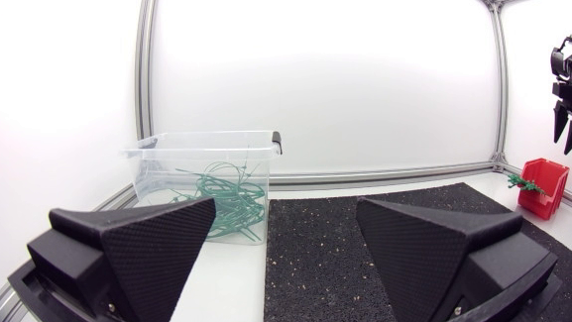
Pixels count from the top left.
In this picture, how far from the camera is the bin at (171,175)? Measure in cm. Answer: 32.6 cm
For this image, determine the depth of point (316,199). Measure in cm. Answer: 51.9 cm
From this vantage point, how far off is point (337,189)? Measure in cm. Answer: 61.1 cm
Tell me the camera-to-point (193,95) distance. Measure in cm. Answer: 57.5 cm
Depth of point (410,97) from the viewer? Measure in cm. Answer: 60.5 cm
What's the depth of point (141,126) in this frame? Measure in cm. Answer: 54.4 cm
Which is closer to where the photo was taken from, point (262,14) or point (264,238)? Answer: point (264,238)
